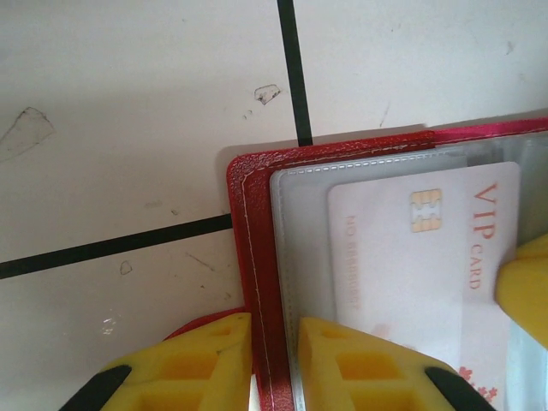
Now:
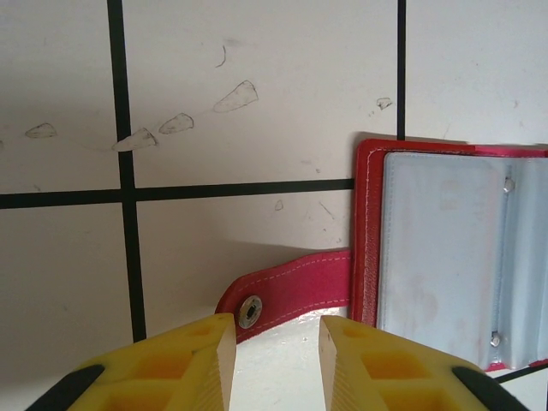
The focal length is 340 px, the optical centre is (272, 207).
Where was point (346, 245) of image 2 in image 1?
[239, 300]
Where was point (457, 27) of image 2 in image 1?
out of view
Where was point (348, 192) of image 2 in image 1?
[229, 232]
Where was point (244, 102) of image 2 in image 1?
[34, 140]
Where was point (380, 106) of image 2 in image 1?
[262, 100]
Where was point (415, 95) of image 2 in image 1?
[321, 70]
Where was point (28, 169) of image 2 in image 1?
out of view
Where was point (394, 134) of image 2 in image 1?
[292, 137]
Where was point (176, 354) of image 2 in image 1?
on the gripper
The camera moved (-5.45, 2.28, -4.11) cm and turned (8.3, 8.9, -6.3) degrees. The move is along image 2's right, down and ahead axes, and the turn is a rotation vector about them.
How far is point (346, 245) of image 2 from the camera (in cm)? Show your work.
In image 1: (239, 300)
Lens distortion: small
Corrected for the turn = (239, 300) rotated by (-8.3, -8.9, 6.3) degrees = (167, 352)
Disparity in x = 167 - 346 = -179 px
Pixels from centre = 167 - 272 = -105 px
Depth = (focal length × move right - pixels from centre × move ahead) / disparity = (340 × (-5.45) - (-105) × (-4.11)) / (-179) = (-1853 - 431.55) / (-179) = -2284.55 / (-179) = 12.8 cm
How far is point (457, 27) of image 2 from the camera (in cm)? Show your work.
In image 1: out of view, so can't triangulate
Depth by eye ≈ 13.6 cm
